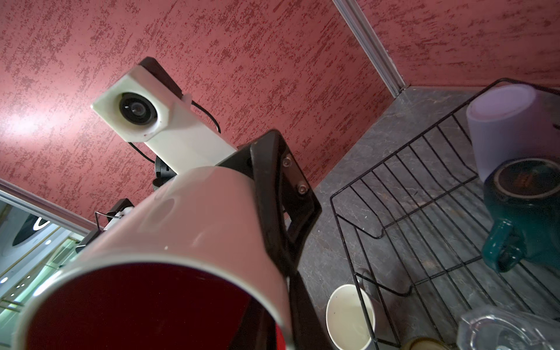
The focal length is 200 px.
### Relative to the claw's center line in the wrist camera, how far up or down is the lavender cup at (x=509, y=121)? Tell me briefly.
Jog 31 millimeters up.

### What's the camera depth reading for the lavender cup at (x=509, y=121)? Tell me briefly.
About 235 millimeters.

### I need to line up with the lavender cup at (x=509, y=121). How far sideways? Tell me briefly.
I'd say 282 millimeters right.

